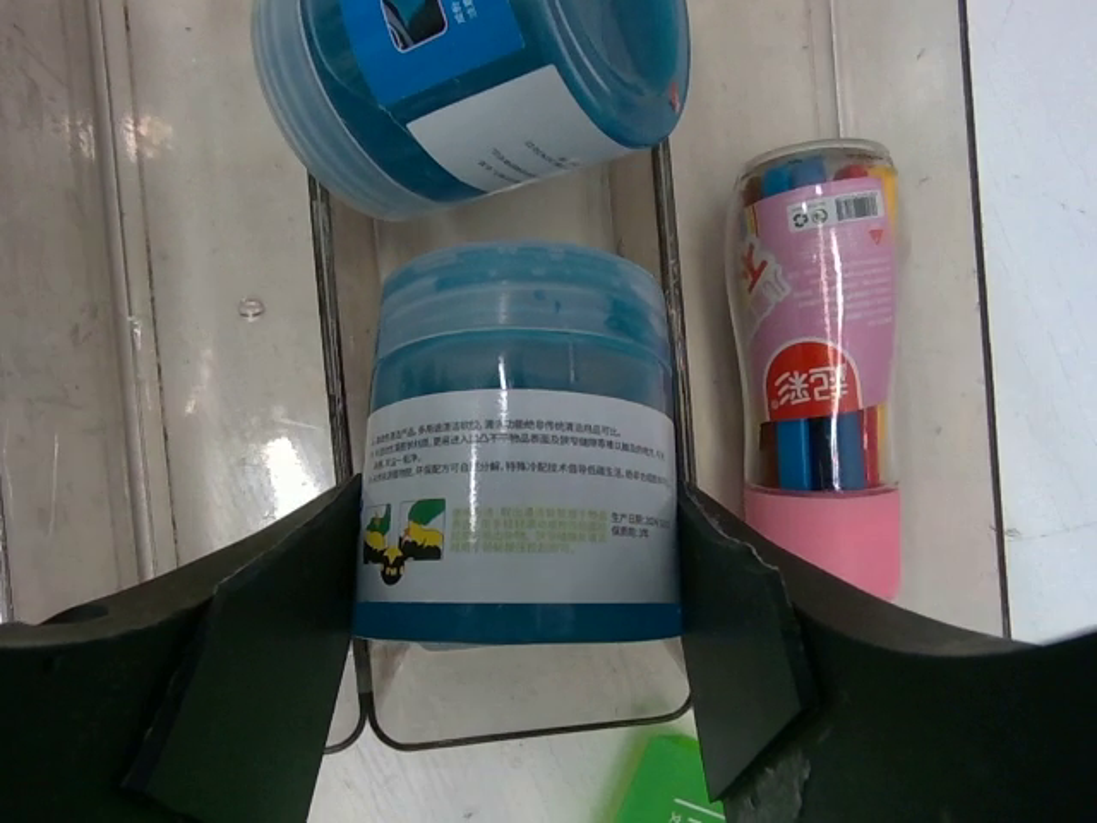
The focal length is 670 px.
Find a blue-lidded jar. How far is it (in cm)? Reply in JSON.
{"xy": [520, 501], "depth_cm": 10.9}
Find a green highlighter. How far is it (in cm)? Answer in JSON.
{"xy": [669, 792], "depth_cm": 21.0}
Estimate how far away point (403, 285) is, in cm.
12.8
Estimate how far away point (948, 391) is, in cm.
22.5
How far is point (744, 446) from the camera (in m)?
0.201
